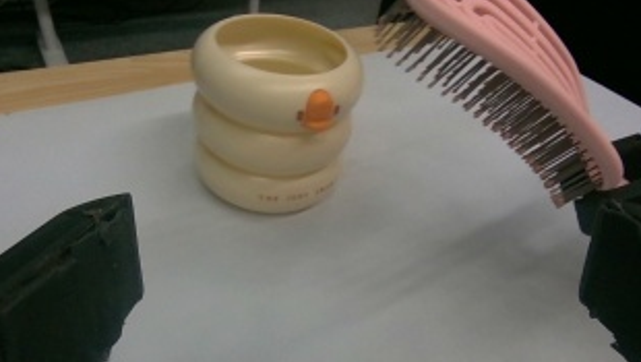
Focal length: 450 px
Is the cup at (276, 116) nearer to the point the photo was taken from than point (13, 38)?
Yes.
What distance is the brush at (503, 63) from the camera at?
6.5 in.
Which one is deeper in the image, point (362, 325) or point (379, 154)?
Point (379, 154).
Need depth of point (271, 240) from the camera.
11.0 in.
what is distance of point (276, 195) to the camera
10.9 in.
